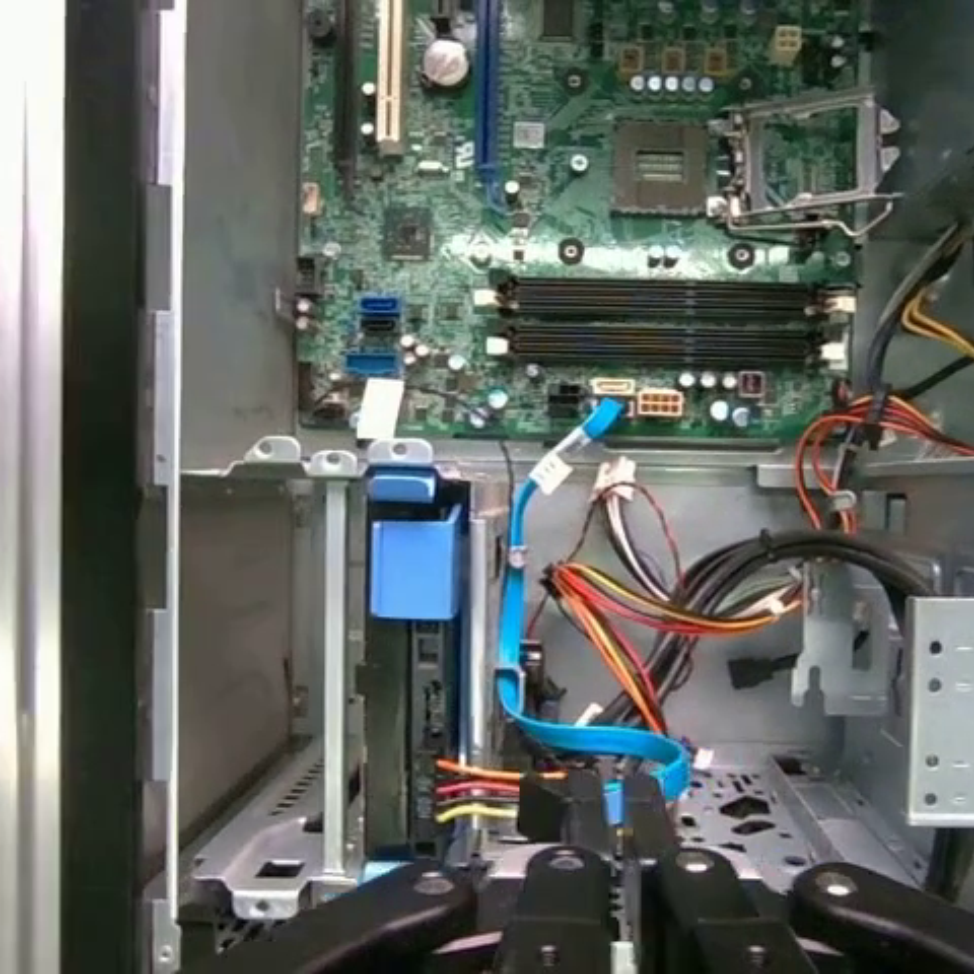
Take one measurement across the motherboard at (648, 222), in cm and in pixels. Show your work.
Actual span ≈ 24.2 cm
Endpoints: (301, 222), (853, 222)
Span in the image = 853 - 301 = 552 px
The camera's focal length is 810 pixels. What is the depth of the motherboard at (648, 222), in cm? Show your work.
Depth = focal length · actual span / span in the image = 810 · 24.2 / 552 = 35.5 cm
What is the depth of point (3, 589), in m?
0.206
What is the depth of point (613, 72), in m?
0.355
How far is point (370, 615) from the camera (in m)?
0.220
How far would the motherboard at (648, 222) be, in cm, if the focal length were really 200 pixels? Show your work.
Depth = focal length · actual span / span in the image = 200 · 24.2 / 552 = 8.8 cm
